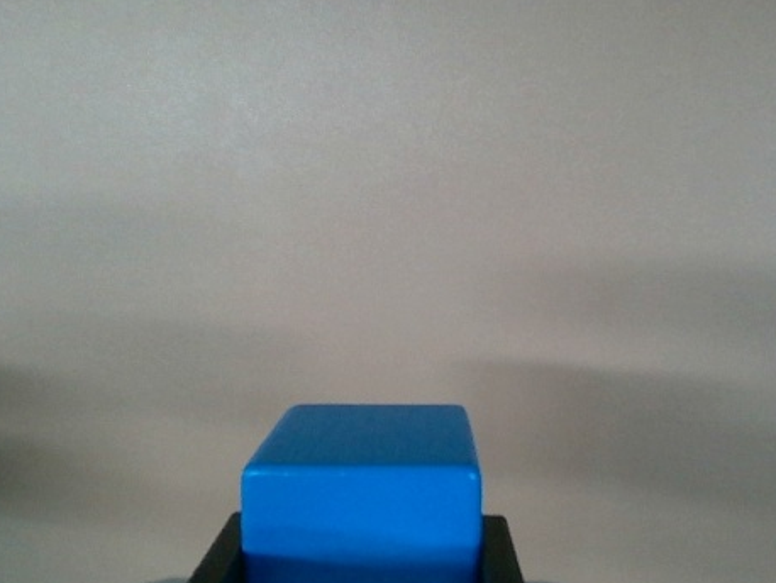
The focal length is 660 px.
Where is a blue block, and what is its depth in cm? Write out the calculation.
Pixel: (361, 556)
Endpoints: (243, 547), (480, 547)
Size in the image = 480 − 243 = 237 px
Real size ≈ 4.8 cm
Depth = focal length × real size / size in the image = 660 × 4.8 / 237 = 13.4 cm
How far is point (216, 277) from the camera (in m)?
0.342
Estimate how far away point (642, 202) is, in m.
0.304
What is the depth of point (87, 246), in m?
0.350
